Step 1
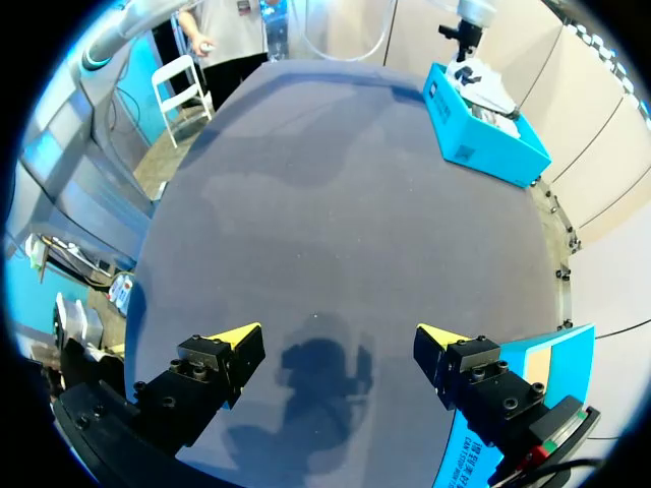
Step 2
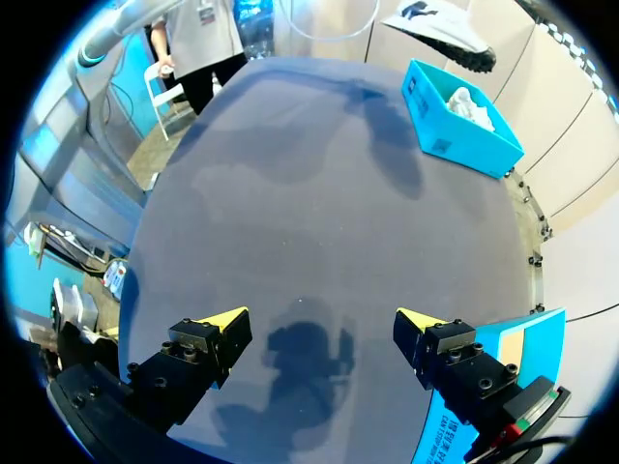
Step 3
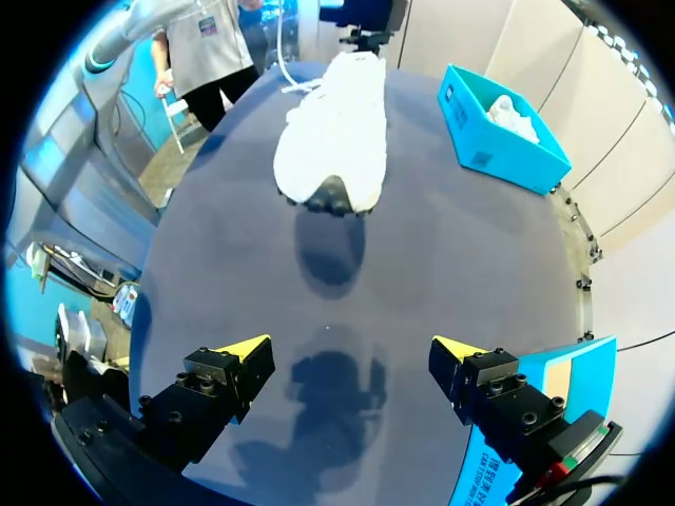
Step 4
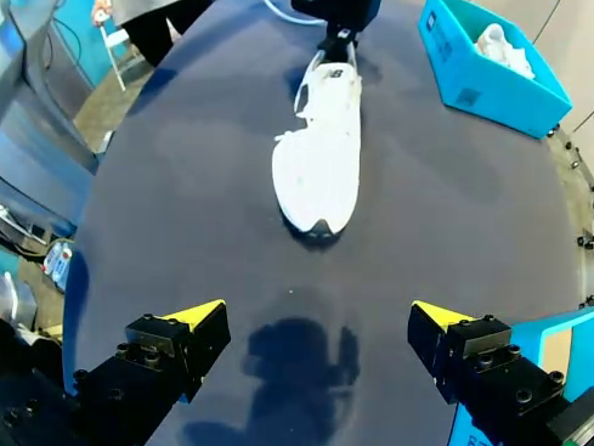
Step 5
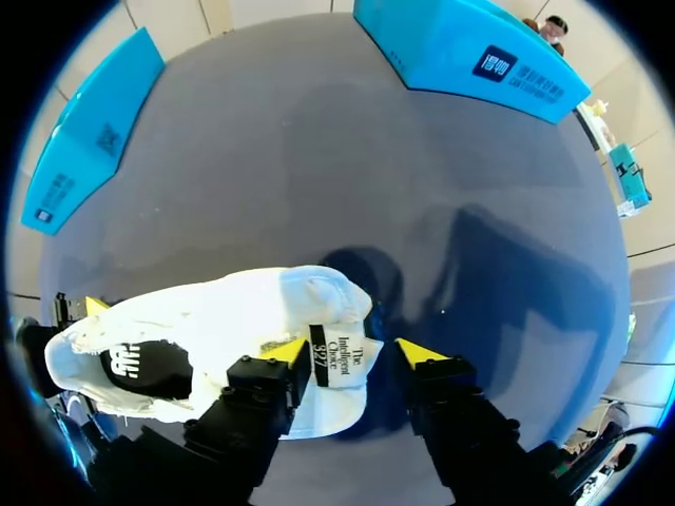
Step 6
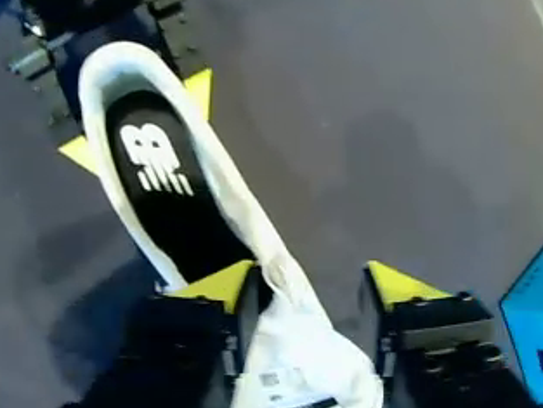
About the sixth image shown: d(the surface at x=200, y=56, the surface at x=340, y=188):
16.6 centimeters
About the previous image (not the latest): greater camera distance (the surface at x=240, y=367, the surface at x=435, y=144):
the surface at x=435, y=144
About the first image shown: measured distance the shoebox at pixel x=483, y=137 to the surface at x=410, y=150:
17.7 centimeters
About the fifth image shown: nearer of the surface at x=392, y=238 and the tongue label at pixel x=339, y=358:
the tongue label at pixel x=339, y=358
